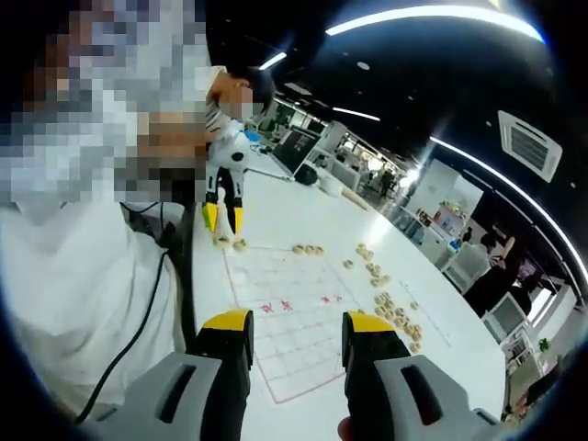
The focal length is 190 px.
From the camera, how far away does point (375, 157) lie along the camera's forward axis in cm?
464.7

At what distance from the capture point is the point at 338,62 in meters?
2.55

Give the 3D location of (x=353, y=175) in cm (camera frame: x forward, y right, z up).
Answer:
(170.2, 51.7, 42.7)

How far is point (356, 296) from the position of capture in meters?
0.39

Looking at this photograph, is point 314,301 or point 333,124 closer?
point 314,301

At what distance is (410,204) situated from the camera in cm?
449.4

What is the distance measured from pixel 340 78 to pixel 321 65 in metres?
0.50

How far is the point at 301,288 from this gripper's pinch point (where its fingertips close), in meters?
0.23

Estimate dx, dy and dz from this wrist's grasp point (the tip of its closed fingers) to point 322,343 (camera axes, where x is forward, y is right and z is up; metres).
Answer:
(0.125, 0.027, -0.129)

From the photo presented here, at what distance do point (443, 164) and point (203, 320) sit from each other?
18.600ft

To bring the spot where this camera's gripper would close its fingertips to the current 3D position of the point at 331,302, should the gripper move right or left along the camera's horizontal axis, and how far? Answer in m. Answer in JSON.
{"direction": "right", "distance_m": 0.054}

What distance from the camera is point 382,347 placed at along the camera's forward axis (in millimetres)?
66

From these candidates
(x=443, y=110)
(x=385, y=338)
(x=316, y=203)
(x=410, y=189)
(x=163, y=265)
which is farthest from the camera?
(x=410, y=189)

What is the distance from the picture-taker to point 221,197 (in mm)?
498

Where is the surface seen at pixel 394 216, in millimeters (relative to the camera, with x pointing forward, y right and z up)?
(3997, 2202, 133)

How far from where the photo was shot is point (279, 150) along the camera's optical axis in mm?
1065

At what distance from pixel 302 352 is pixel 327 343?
0.162 ft

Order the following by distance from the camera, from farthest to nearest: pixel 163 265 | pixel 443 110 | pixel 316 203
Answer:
pixel 443 110
pixel 316 203
pixel 163 265

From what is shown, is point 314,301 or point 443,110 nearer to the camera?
point 314,301

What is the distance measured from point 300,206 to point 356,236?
24.0 cm

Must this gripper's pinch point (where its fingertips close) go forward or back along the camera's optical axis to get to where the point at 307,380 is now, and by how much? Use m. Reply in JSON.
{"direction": "forward", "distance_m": 0.060}

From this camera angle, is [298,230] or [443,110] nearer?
[298,230]

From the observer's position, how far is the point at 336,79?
326.9cm

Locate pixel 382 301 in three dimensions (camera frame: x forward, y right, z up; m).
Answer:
(0.408, 0.206, -0.192)

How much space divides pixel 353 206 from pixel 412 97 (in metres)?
2.95

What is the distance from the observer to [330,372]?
209 millimetres

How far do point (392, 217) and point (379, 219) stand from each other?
10.800ft
